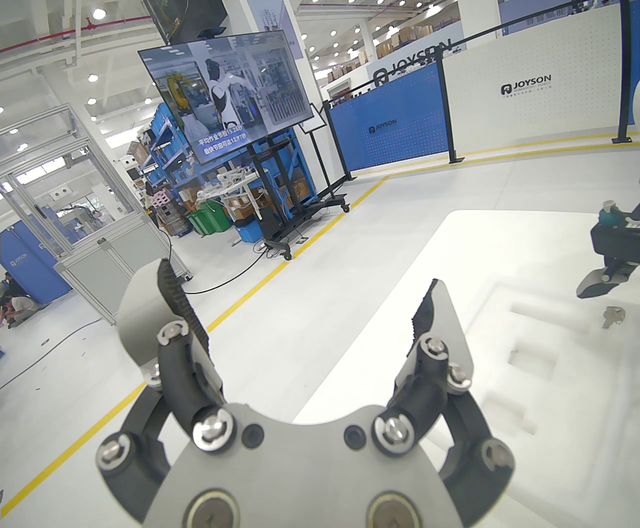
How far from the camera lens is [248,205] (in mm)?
2983

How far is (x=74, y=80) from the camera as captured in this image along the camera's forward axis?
3795 mm

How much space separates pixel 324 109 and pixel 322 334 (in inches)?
134.88

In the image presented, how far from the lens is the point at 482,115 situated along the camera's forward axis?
2.353 metres

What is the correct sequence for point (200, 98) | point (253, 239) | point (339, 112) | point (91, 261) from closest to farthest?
point (200, 98) < point (91, 261) < point (253, 239) < point (339, 112)

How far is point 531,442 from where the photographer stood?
0.235 meters

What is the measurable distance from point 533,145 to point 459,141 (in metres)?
0.706

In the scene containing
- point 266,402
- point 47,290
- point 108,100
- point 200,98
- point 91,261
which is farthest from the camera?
point 108,100

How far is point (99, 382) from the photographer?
1.701 metres

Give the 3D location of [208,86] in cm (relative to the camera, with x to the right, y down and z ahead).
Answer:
(-75.2, -141.0, 177.3)

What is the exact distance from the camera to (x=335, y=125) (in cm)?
351.5

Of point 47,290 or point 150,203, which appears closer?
point 47,290

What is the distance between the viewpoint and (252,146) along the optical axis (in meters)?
2.230

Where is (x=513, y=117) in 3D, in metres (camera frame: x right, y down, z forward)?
(2.052, -1.500, 2.201)

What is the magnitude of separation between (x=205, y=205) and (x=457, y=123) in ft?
12.357

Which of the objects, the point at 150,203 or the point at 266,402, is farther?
the point at 150,203

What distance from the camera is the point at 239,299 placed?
2032 millimetres

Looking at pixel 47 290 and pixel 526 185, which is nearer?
pixel 526 185

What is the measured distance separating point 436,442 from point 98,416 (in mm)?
1967

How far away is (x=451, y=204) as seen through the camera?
1.993 meters

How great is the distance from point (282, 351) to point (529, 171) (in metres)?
2.488

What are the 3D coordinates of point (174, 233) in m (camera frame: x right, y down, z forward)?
(-2.930, -0.798, 5.263)

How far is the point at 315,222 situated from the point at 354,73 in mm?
2523
